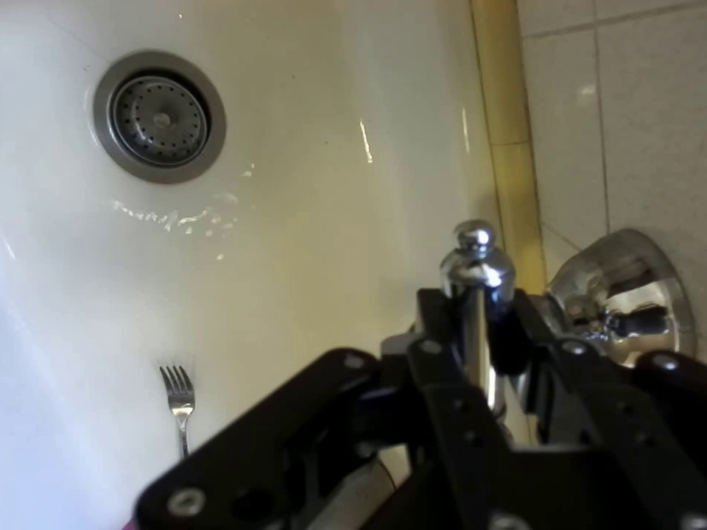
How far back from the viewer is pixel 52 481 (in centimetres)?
59.9

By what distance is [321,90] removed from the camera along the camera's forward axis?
51.2 cm

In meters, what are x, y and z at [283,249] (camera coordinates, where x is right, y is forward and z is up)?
(-0.072, 0.564, 0.016)

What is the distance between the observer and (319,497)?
0.11 metres

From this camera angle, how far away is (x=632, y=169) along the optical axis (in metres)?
0.22

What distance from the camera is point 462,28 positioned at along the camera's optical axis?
14.46 inches

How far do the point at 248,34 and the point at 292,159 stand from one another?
11.7cm

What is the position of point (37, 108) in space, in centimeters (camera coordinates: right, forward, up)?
(-28.6, 50.2, 14.2)

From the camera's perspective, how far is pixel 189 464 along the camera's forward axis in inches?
3.53

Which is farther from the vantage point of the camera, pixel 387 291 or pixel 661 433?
pixel 387 291

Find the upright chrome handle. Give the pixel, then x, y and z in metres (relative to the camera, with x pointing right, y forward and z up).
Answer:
[476,273], at (0.035, 0.150, -0.002)

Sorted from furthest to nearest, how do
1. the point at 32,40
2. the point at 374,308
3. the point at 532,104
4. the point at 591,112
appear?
the point at 374,308, the point at 32,40, the point at 532,104, the point at 591,112

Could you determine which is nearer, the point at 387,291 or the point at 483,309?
the point at 483,309

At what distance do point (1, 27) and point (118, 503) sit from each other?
0.52m

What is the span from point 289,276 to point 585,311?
39.3cm

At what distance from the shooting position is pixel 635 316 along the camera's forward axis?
207 millimetres

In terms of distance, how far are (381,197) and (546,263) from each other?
0.723ft

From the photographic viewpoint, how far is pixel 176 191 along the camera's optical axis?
537 millimetres

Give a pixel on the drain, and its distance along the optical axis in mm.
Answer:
(160,118), 512 mm

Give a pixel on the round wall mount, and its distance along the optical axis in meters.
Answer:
(623, 309), 0.210 meters
